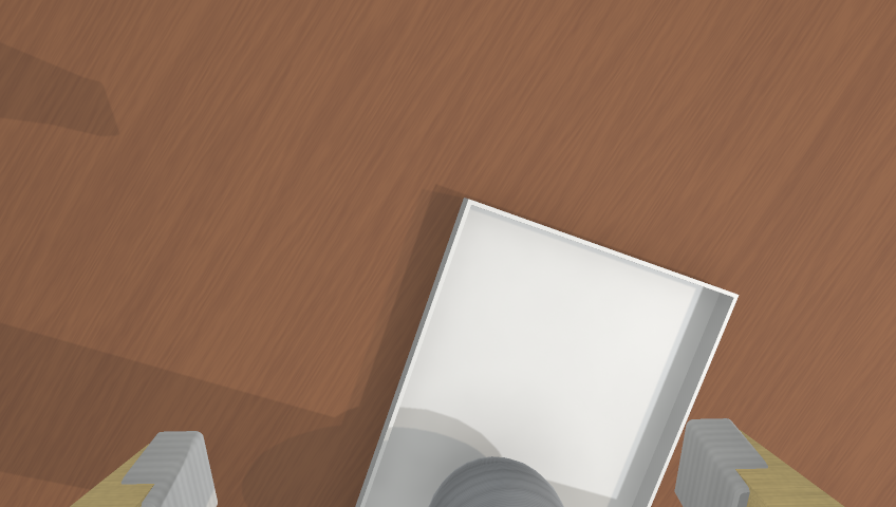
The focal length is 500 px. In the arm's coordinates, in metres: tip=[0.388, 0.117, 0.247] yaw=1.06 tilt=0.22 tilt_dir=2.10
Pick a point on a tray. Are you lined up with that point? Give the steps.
Tray: pixel (546, 365)
Spot straight below the gripper: (407, 288)
Offset right in the picture ≈ 0.069 m
Offset up in the picture ≈ -0.043 m
Picture right, in the arm's axes = (cos(yaw), sin(yaw)) = (cos(1.06), sin(1.06)) = (0.489, 0.872)
Picture up, in the arm's axes = (-sin(yaw), cos(yaw)) = (-0.872, 0.489)
Move = offset right * picture right + offset up * picture up = 0.069 * (0.489, 0.872) + (-0.043) * (-0.872, 0.489) = (0.071, 0.039) m
Target = tip + move = (0.388, 0.117) + (0.071, 0.039) = (0.459, 0.156) m
Length of the move = sqrt(0.071^2 + 0.039^2) = 0.081 m
Lined up (within 0.02 m)? 0.081 >= 0.02, so no
